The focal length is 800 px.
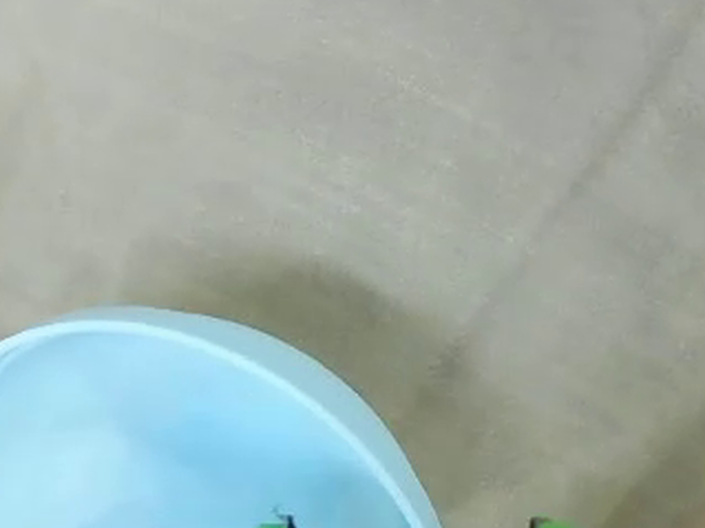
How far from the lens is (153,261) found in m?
0.18

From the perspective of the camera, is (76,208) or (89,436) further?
(76,208)

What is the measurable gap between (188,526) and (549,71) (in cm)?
12.2

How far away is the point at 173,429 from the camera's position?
0.16 meters

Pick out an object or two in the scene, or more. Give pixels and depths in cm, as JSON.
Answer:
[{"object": "pale blue bowl", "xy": [131, 524], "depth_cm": 16.7}]

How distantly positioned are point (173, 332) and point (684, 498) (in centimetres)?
11.8

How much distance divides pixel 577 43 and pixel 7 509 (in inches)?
6.18

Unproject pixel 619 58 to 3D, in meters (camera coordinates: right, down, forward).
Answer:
(0.053, -0.042, 0.151)

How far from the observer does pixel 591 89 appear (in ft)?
0.50

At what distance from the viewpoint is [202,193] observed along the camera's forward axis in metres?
0.18

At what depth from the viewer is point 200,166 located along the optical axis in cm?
17.5

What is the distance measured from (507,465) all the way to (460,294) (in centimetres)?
4.1

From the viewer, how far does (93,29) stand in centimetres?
17.3

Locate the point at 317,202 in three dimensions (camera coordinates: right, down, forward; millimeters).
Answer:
(-8, -13, 171)

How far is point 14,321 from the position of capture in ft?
0.64

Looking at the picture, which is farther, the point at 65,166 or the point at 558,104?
the point at 65,166

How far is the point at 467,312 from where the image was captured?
169 mm
